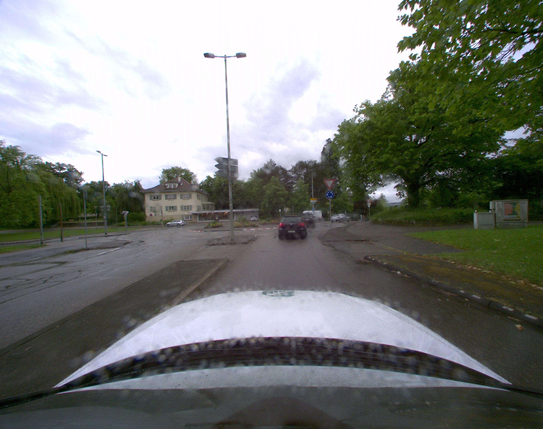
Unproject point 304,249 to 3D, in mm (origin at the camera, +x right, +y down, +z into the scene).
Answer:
(1246, 1521, 8558)

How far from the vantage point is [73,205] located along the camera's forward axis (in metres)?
54.8

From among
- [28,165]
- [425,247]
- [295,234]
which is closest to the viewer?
[425,247]

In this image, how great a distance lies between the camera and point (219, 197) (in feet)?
230

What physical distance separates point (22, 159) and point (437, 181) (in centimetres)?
6281

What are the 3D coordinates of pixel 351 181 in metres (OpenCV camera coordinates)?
(8.12, -3.29, 21.59)

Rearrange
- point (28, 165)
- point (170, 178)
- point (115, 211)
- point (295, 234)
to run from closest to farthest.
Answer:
point (295, 234)
point (28, 165)
point (115, 211)
point (170, 178)

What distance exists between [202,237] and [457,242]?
15063 mm

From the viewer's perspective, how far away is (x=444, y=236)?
9401 mm

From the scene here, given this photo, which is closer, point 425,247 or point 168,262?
point 168,262

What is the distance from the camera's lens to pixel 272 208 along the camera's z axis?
4981 cm

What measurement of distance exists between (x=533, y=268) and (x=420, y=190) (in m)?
20.5

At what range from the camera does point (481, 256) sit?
5.67 metres

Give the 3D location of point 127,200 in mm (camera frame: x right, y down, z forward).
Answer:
(-39536, -3398, 54296)

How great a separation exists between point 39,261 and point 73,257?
1.42 meters

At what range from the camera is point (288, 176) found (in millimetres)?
64296

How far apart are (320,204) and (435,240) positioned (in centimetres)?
4785

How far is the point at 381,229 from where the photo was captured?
559 inches

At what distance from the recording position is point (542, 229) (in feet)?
25.5

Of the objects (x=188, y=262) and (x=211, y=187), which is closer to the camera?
(x=188, y=262)

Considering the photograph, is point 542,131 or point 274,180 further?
point 274,180

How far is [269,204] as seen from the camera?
4851 cm

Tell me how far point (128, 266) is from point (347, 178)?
76.8ft
